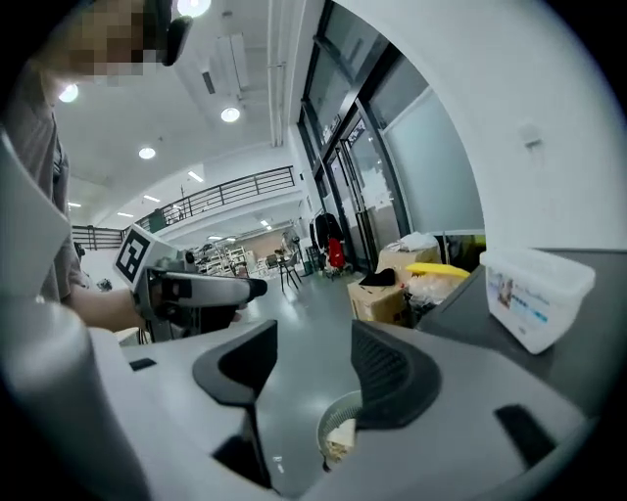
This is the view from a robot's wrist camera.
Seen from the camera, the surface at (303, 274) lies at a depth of 4283 millimetres.
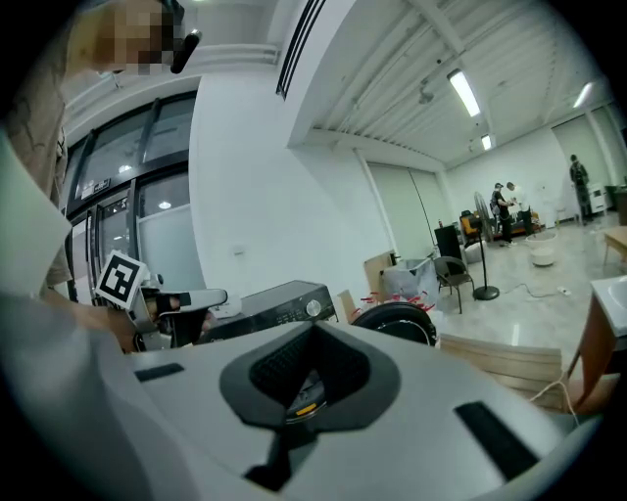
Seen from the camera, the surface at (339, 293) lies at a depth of 1588 millimetres.
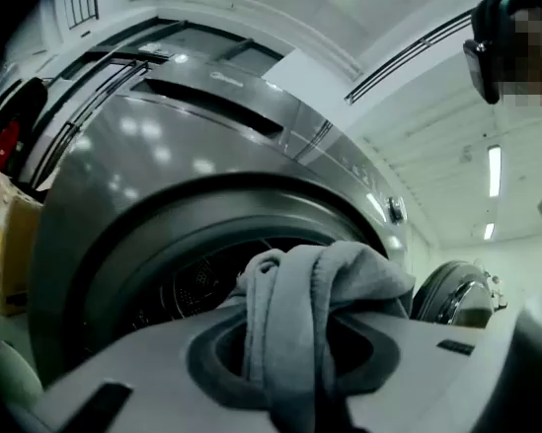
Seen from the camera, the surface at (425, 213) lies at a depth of 2628 millimetres.
